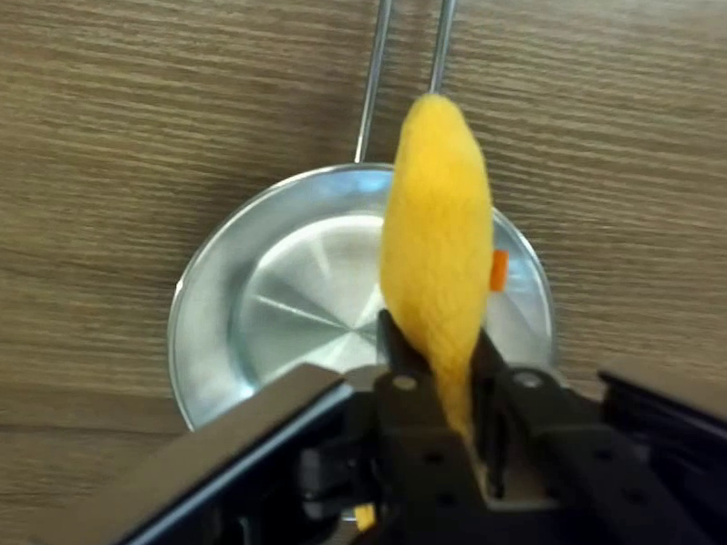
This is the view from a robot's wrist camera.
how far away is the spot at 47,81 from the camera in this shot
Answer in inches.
8.9 in

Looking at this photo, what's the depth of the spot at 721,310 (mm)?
272 mm

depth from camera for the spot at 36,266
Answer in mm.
247 mm

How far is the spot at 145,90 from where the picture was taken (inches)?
9.0 in

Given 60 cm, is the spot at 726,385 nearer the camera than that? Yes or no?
yes

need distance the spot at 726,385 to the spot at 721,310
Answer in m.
0.034 m

